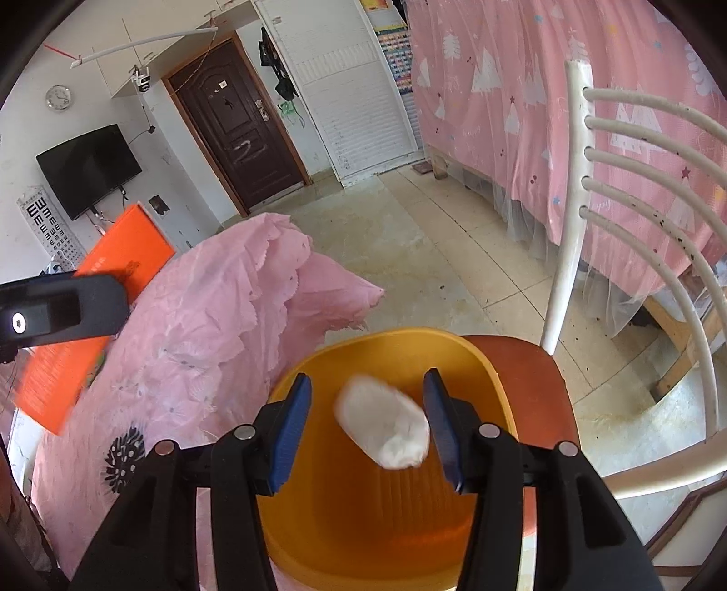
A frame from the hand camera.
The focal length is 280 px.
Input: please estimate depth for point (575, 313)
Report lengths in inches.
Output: 32.2 inches
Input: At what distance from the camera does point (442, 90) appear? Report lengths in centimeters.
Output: 114.6 centimeters
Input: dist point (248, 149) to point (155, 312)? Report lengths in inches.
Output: 116.0 inches
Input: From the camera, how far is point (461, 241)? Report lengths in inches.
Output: 51.3 inches
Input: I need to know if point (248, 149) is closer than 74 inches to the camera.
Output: No
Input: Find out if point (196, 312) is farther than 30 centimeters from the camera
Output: No
